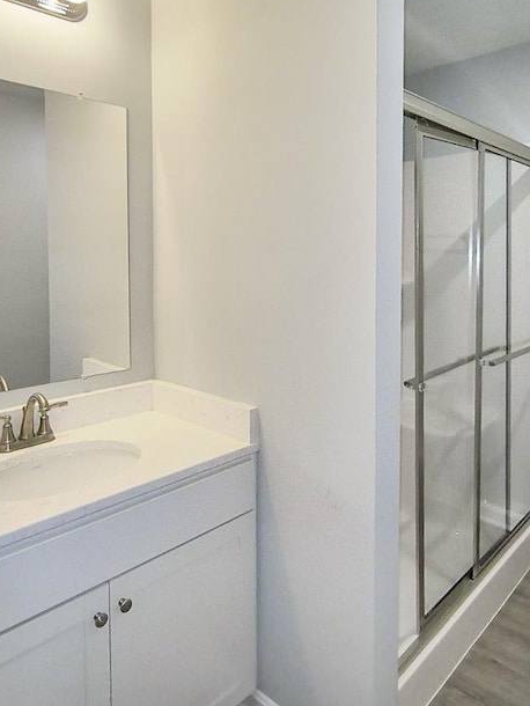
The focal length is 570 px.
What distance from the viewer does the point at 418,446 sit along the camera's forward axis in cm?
184

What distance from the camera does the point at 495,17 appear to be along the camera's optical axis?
2273 millimetres

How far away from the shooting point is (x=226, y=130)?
1624 millimetres

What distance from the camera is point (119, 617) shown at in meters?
1.28

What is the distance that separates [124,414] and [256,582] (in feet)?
2.26

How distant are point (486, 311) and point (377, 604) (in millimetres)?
1306

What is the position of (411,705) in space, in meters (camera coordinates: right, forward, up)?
(0.44, 1.61, -1.05)

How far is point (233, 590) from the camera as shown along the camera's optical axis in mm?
1548

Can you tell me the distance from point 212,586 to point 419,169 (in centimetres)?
134

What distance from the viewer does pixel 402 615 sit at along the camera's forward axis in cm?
175

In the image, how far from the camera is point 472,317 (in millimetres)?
2108

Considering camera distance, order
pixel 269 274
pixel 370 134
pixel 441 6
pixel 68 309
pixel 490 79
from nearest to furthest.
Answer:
pixel 370 134
pixel 269 274
pixel 68 309
pixel 441 6
pixel 490 79

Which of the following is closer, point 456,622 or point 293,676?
point 293,676

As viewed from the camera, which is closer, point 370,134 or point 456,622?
point 370,134

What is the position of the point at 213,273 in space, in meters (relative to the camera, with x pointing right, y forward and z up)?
(-0.15, 1.71, 0.23)

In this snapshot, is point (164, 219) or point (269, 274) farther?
point (164, 219)

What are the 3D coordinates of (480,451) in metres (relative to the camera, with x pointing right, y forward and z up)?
(0.87, 2.22, -0.40)

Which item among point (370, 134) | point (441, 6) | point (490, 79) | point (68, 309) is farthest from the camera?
point (490, 79)

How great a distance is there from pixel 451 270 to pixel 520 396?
2.89ft

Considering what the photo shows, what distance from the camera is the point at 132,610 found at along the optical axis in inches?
51.4

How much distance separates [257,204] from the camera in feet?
5.05

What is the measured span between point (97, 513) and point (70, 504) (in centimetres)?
6

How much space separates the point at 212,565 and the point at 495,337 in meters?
1.48
